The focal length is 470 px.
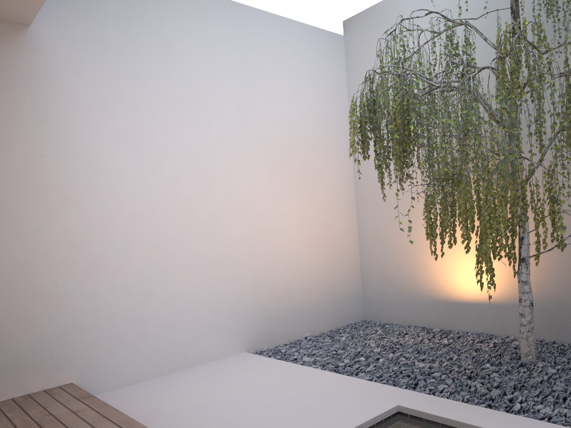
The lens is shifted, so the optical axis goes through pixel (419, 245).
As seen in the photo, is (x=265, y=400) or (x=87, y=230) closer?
(x=265, y=400)

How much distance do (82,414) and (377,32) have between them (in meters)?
4.15

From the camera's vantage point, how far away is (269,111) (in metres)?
4.52

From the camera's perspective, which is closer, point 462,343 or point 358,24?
point 462,343

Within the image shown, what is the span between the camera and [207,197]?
13.3ft

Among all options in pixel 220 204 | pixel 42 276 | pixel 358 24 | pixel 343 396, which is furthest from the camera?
pixel 358 24

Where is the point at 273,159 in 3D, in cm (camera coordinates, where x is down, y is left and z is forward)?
(-84, 141, 455)

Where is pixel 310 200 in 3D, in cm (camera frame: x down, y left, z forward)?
(-47, 112, 487)

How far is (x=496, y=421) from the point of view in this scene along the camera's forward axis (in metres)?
2.43

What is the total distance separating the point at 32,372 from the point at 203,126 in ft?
7.19

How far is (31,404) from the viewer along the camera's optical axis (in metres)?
2.91

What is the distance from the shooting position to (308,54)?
4875 millimetres

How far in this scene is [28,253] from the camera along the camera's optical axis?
3.13 m

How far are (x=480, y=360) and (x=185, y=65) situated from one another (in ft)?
11.3

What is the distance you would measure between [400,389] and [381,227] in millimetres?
2402

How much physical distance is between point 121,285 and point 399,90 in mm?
2568

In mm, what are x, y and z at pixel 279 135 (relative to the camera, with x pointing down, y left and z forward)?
(-1081, 1375, 4605)

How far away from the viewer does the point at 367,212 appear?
523 cm

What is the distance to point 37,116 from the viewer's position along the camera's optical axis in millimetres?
3180

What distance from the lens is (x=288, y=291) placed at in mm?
4651

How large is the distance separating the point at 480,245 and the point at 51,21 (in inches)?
132

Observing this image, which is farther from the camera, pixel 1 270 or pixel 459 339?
pixel 459 339

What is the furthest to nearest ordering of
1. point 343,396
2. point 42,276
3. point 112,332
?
1. point 112,332
2. point 42,276
3. point 343,396
